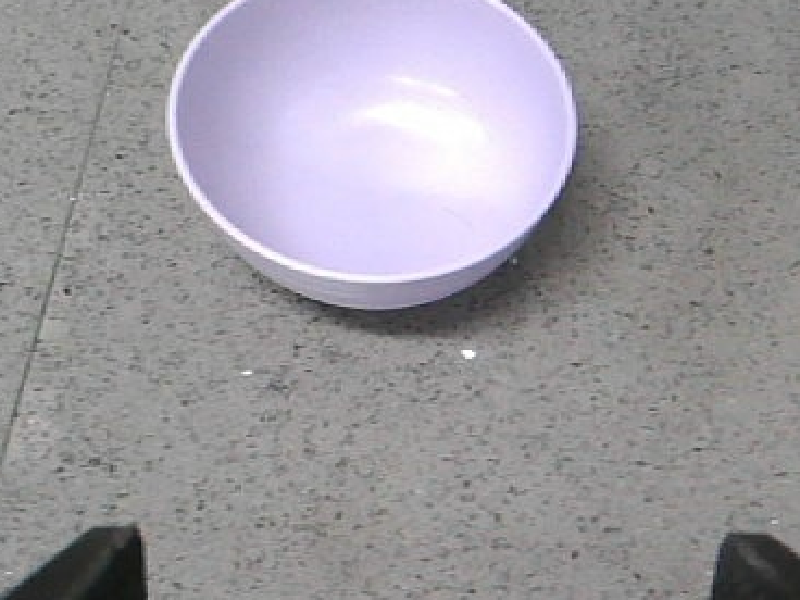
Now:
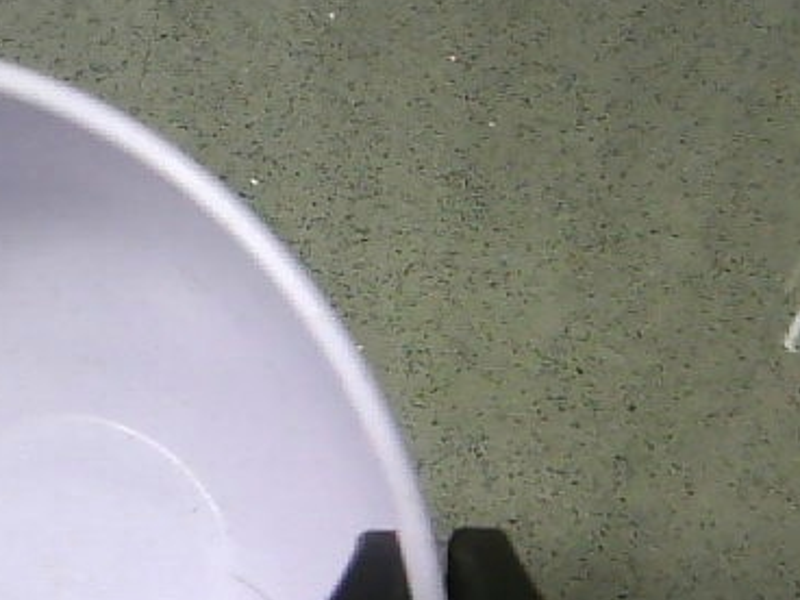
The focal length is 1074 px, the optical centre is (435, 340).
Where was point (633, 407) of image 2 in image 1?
[712, 250]
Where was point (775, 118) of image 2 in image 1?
out of view
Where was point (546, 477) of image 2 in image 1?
[615, 318]
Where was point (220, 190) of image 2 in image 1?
moved
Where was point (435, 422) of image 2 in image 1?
hidden
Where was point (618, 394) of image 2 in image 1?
[695, 235]
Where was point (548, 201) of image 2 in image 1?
[621, 27]
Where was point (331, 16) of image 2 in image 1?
out of view
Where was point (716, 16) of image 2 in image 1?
out of view
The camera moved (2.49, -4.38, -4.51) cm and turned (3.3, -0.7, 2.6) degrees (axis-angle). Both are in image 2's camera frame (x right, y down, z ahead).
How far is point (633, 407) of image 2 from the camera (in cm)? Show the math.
Match in image 1: (712, 250)
Lens distortion: small
With the camera's turn undone = (712, 250) rotated by (-3.3, 0.7, -2.6) degrees = (722, 299)
Shift in y = 299 − 407 = -108 px
Pixels from centre = 299 − 340 = -41 px
Depth = (focal length × move down − pixels from centre × move ahead) / shift = (1074 × (-4.38) − (-41) × (-4.51)) / (-108) = (-4704.12 − 184.91) / (-108) = -4889.03 / (-108) = 45.3 cm
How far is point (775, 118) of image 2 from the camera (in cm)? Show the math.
Match in image 1: out of view, so can't triangulate
Depth ≈ 54.0 cm
